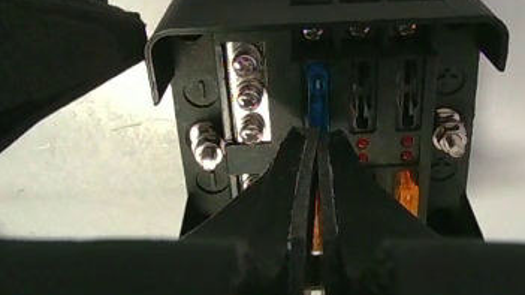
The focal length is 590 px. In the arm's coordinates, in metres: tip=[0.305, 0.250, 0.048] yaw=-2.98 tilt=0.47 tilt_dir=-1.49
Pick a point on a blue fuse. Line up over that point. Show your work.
Blue fuse: pixel (317, 77)
Where the gripper would land: (304, 122)
Offset right in the image ≈ 0.004 m
Offset up in the image ≈ 0.013 m
Image right, in the arm's axes = (cos(yaw), sin(yaw)) = (cos(-2.98), sin(-2.98)) = (-0.987, -0.161)
Image up, in the arm's axes = (-sin(yaw), cos(yaw)) = (0.161, -0.987)
Move = offset right × image right + offset up × image up = 0.004 × (-0.987, -0.161) + 0.013 × (0.161, -0.987) = (-0.002, -0.013) m
Goal = tip + move = (0.305, 0.250) + (-0.002, -0.013) = (0.303, 0.237) m
Distance to move = √((-0.002)² + (-0.013)²) = 0.013 m
Already lined up (within 0.02 m)? 0.013 < 0.02, so yes
